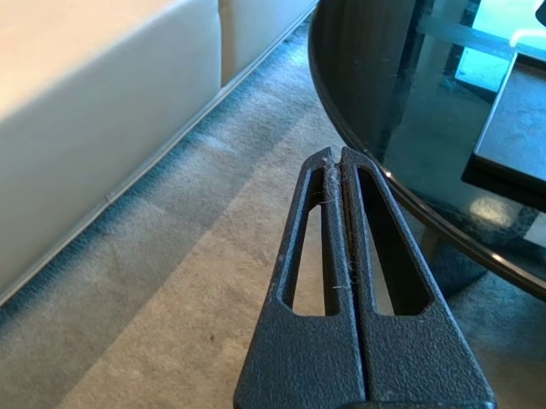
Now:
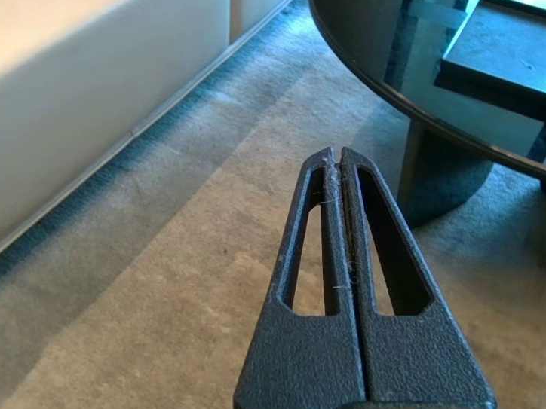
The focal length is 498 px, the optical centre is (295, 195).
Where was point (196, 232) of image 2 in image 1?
[179, 313]
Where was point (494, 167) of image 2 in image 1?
hidden
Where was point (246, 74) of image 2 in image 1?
[242, 114]
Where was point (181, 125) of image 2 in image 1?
[167, 177]
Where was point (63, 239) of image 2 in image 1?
[27, 322]
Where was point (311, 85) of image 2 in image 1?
[313, 127]
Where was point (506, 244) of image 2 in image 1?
[534, 327]
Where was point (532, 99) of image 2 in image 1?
out of view
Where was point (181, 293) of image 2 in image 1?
[159, 393]
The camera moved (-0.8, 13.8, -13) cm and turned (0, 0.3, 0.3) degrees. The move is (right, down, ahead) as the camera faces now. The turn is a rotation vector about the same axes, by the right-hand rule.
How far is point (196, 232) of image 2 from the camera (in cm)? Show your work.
In image 1: (179, 313)
Lens distortion: small
Corrected for the turn = (179, 313) rotated by (0, -0.3, -0.3) degrees = (177, 314)
Parallax in y = 314 − 232 = 82 px
Pixels from centre = 314 − 195 = 119 px
Depth = (focal length × move down − pixels from centre × move ahead) ÷ parallax = (498 × 13.8 − 119 × (-13)) ÷ 82 = (6872.4 − (-1547)) ÷ 82 = 8419.4 ÷ 82 = 102.7 cm
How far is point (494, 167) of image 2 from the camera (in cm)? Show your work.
In image 1: hidden, so can't triangulate
Depth by eye ≈ 118.7 cm
